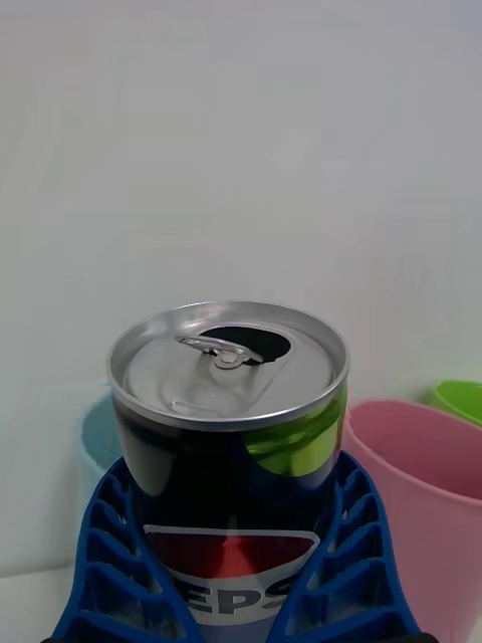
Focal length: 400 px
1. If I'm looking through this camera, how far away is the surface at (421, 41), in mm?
387
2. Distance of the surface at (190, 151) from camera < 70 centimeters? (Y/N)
Y
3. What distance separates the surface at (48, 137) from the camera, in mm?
302
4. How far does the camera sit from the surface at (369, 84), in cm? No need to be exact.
38
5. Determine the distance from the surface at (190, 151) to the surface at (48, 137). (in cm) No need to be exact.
11
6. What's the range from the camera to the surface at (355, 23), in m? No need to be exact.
0.36
